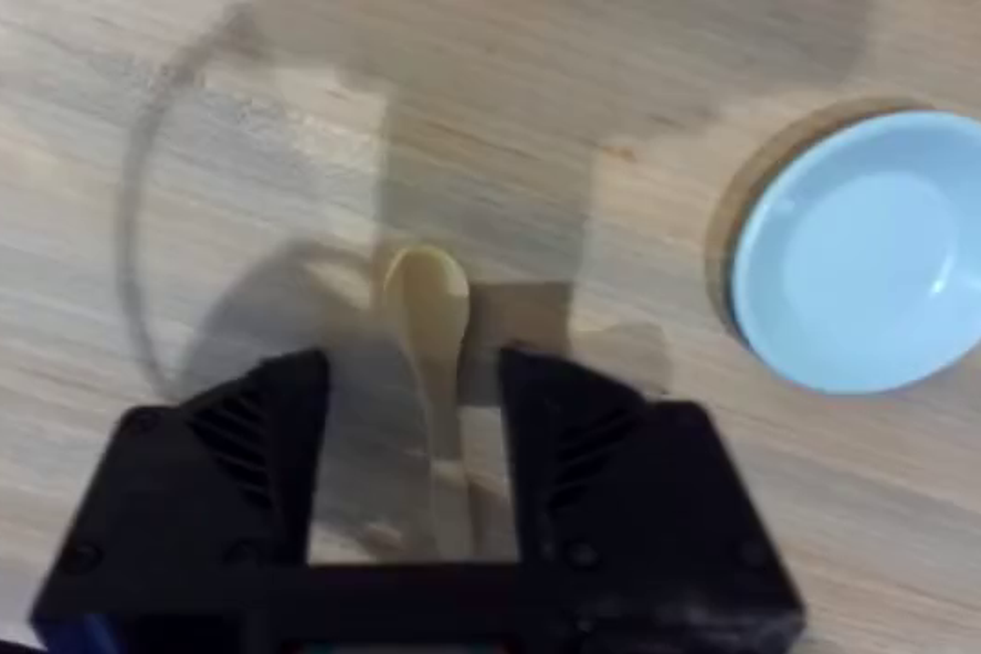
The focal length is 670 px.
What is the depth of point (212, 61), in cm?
17.7
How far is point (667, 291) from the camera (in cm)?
19.8
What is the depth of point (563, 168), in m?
0.186
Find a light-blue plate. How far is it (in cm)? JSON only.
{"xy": [863, 247], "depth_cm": 18.7}
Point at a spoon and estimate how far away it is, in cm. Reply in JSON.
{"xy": [428, 329], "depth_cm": 19.9}
